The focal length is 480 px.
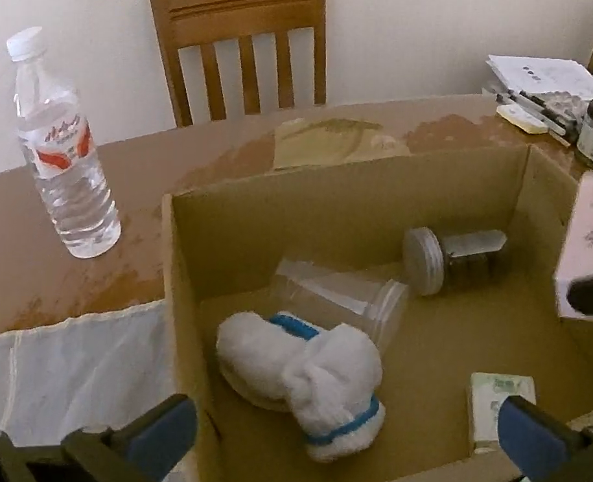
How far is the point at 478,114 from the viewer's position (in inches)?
24.82

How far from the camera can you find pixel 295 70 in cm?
108.8

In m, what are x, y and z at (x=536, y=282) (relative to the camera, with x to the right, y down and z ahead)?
(0.201, 0.032, 0.370)

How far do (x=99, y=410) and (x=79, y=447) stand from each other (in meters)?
0.250

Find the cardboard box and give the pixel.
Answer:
[185, 264]

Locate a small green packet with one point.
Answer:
(499, 401)

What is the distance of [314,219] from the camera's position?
34.7 cm

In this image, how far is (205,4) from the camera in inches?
36.39

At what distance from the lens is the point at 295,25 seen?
3.298ft

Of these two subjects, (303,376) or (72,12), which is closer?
(303,376)

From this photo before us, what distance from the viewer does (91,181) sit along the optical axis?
0.400m

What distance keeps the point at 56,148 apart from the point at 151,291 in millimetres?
145

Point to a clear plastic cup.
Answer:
(337, 297)

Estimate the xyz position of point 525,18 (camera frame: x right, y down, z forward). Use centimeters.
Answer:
(61.8, -64.2, 114.4)

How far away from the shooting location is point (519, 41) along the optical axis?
46.76 inches

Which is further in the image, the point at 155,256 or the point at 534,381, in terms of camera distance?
the point at 155,256

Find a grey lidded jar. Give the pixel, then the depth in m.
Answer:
(450,256), 0.348 m

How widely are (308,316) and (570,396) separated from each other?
199 mm

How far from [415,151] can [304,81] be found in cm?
63.2

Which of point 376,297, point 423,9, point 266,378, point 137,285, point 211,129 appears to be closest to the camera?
point 266,378

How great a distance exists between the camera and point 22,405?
30.6cm
